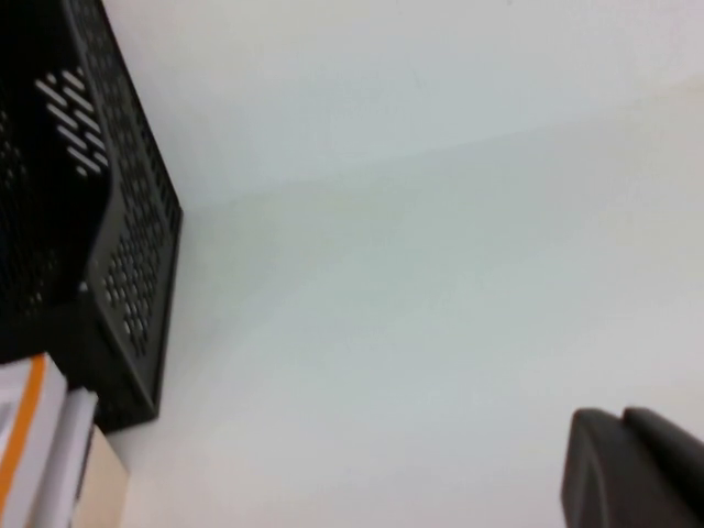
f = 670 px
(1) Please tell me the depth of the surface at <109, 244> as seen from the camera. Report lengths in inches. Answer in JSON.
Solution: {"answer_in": 14.8}
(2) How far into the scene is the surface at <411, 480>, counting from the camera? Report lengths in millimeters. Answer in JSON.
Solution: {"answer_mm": 321}
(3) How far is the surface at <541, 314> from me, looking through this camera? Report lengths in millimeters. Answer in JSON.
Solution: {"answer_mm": 399}
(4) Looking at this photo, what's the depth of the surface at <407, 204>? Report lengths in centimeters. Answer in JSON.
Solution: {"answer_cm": 53.5}
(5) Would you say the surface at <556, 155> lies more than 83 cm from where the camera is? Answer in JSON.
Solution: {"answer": false}
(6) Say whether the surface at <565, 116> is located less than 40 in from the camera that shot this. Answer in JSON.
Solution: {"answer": true}
